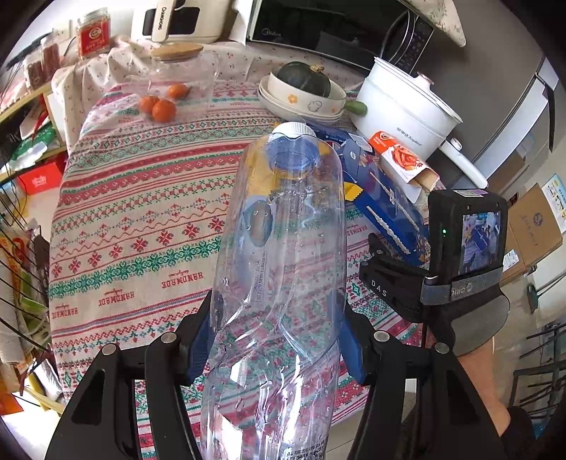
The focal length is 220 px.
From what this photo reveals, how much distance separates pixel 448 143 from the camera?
0.36 metres

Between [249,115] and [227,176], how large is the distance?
166 mm

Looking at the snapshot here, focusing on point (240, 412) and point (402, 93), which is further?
point (402, 93)

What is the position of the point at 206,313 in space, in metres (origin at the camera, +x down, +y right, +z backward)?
(0.034, -0.033, -0.092)

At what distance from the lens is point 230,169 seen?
0.874 feet

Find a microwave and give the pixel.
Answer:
[318, 28]

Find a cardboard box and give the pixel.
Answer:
[531, 226]

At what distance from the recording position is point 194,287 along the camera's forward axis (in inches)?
7.28

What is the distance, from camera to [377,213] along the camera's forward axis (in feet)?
0.72

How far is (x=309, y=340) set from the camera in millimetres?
85

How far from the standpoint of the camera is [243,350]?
0.08 meters

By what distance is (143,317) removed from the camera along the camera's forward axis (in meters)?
0.16

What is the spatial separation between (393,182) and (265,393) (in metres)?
0.29

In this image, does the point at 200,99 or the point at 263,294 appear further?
the point at 200,99

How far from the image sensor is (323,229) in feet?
0.34

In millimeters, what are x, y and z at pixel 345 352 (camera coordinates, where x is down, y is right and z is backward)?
(51, 30, -84)

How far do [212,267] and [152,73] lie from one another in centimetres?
30.5

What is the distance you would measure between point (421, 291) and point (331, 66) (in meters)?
0.55

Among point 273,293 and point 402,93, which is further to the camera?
point 402,93
